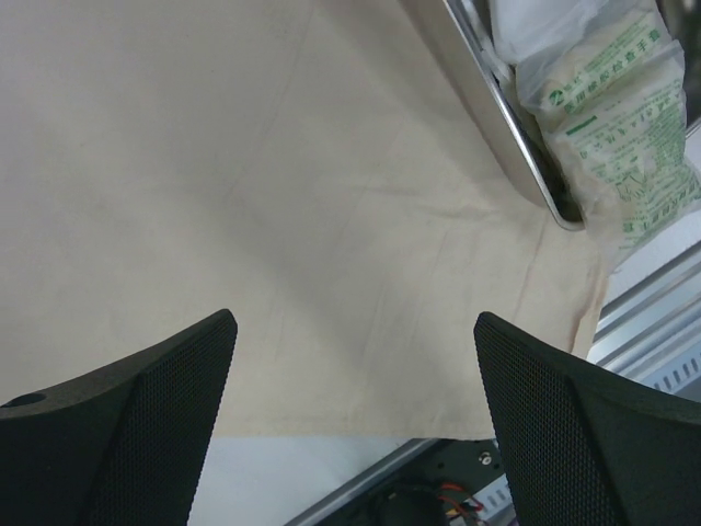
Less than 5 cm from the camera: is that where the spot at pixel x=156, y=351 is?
no
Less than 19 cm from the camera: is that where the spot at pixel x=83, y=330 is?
no
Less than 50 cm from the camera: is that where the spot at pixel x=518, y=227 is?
yes
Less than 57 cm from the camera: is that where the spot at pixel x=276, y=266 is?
yes
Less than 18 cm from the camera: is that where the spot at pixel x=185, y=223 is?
no
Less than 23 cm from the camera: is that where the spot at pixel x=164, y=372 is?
yes
